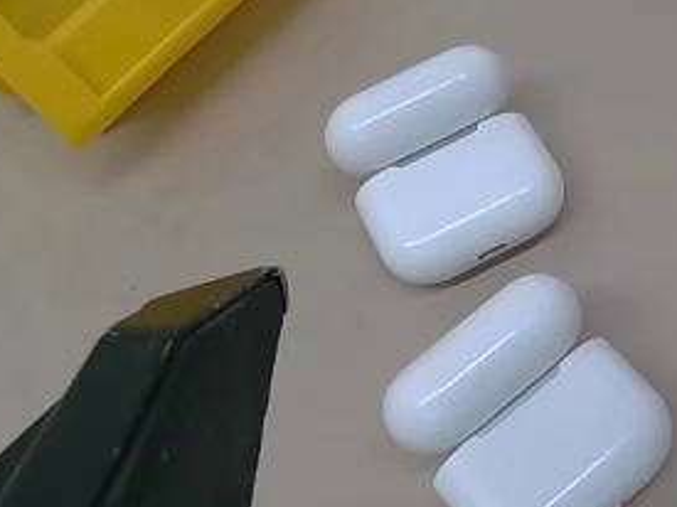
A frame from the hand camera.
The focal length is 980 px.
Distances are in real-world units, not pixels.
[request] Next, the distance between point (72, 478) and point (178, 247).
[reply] 8.3 inches.
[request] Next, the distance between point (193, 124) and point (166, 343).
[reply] 8.8 inches.
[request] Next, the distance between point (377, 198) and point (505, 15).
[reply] 3.0 inches.
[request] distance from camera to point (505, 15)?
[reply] 11.1 inches.
